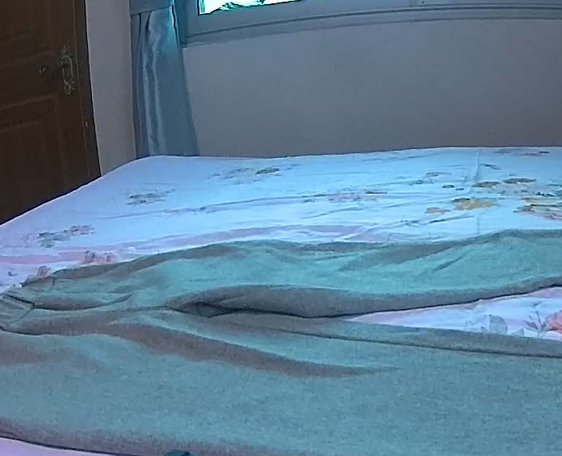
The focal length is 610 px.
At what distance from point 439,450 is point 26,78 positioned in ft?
8.29

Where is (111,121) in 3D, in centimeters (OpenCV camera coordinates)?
(-66.9, -42.4, 231.7)

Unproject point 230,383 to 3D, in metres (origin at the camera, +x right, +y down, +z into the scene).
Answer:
(-0.040, 0.115, 0.447)

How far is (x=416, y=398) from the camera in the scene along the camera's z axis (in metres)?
0.40

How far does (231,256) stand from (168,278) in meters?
0.09

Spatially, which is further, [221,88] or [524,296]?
[221,88]

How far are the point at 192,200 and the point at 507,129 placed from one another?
1.19m

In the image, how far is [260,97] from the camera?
213.2 centimetres

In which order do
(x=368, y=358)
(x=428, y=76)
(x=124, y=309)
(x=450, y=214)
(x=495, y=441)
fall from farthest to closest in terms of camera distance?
(x=428, y=76) → (x=450, y=214) → (x=124, y=309) → (x=368, y=358) → (x=495, y=441)

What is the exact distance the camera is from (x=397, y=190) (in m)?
1.05

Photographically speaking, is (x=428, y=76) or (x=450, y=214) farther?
(x=428, y=76)

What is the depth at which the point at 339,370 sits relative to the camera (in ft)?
1.46

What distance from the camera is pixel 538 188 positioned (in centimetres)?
97.7

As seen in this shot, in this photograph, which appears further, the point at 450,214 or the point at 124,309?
the point at 450,214

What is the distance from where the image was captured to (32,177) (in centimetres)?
251.2

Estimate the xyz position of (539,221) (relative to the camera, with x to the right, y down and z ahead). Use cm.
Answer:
(34.1, -1.4, 76.2)

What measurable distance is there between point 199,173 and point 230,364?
108.7cm

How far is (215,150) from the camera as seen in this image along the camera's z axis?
2229 mm

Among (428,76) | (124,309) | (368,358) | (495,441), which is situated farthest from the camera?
(428,76)

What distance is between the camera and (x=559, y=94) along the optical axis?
1.84 metres

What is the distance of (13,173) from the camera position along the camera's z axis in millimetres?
2544

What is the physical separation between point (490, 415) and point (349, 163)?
1096mm

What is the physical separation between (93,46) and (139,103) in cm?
42.2
